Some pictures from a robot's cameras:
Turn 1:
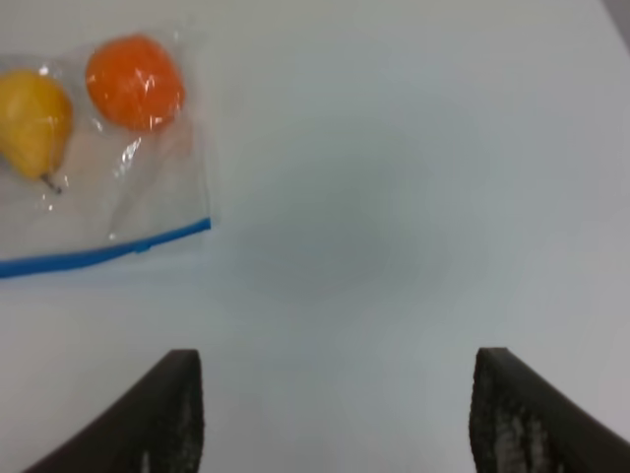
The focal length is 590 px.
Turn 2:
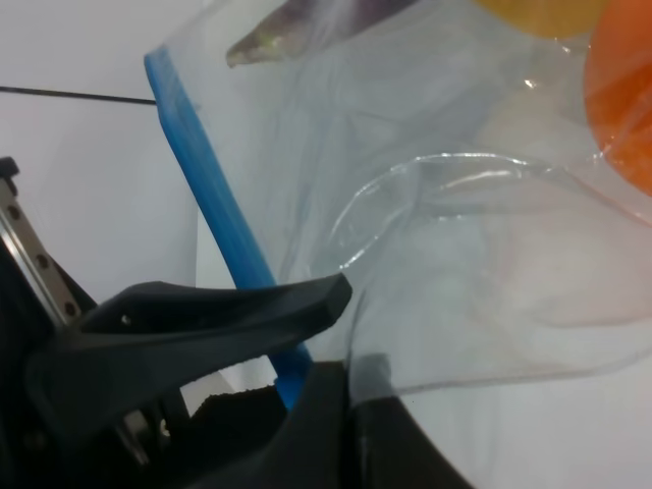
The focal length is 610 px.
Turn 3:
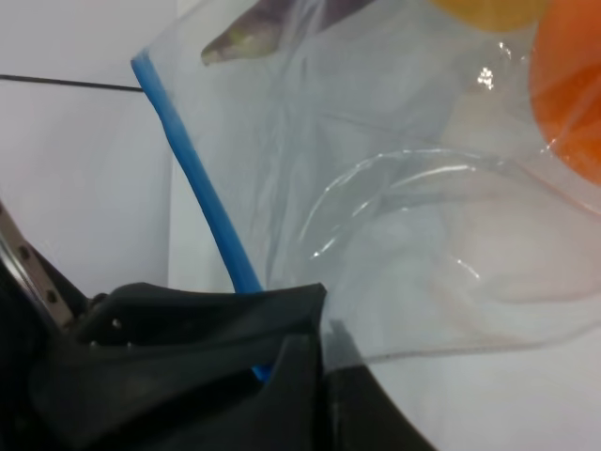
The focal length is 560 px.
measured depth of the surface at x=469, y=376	31.2 centimetres
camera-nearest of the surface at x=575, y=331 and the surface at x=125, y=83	the surface at x=575, y=331
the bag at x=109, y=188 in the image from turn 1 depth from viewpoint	47.6 centimetres
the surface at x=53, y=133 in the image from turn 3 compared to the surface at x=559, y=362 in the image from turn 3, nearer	the surface at x=559, y=362 in the image from turn 3
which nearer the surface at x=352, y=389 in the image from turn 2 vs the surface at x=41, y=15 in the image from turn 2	the surface at x=352, y=389 in the image from turn 2
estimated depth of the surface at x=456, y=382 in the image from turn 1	36.2 centimetres
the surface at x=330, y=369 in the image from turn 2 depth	11.1 centimetres
